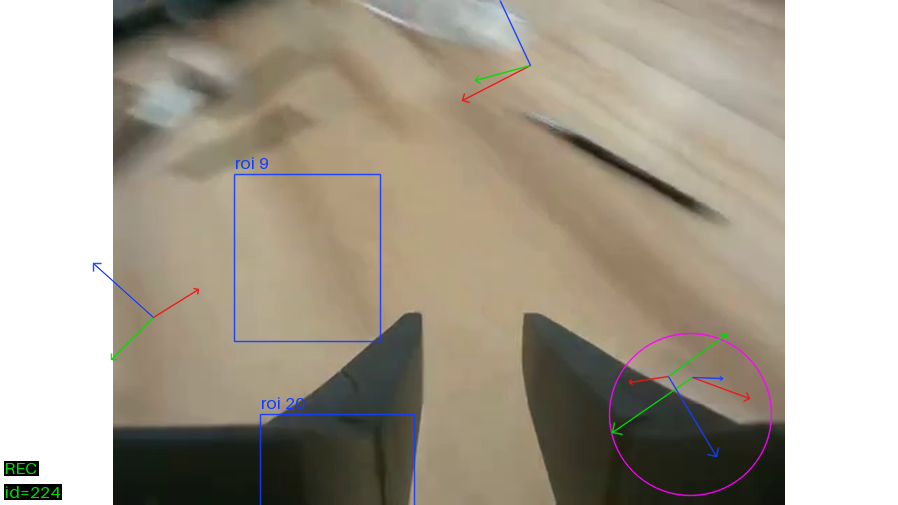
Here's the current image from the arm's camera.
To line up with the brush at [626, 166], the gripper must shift right.
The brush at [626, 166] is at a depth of 0.275m.
